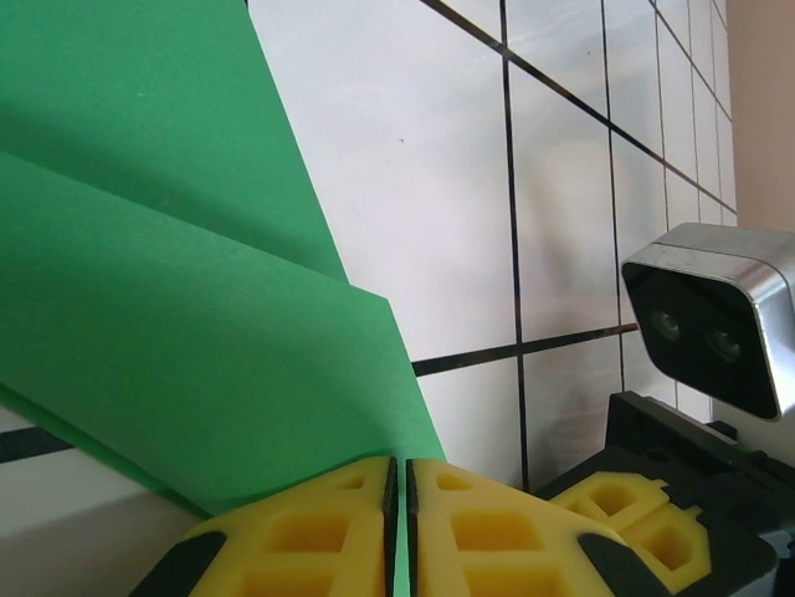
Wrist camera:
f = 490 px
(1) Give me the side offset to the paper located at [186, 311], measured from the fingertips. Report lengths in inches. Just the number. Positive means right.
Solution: -1.1
